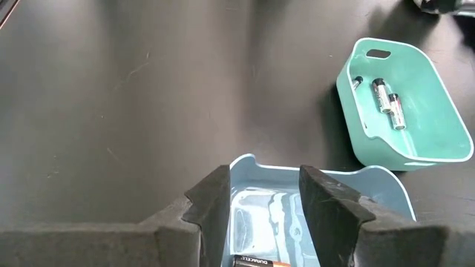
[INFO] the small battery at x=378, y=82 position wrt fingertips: 7.0 inches right, 0.3 inches up and 9.0 inches forward
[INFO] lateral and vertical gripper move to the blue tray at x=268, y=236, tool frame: 0.6 inches right and 4.0 inches down
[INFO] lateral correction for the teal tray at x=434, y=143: right
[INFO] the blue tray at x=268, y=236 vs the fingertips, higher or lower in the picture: lower
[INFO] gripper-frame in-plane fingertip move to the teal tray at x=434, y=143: 8.2 inches right and 1.8 inches down
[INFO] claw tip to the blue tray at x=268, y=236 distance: 4.8 inches
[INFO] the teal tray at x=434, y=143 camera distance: 10.4 inches
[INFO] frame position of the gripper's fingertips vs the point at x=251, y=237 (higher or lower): higher
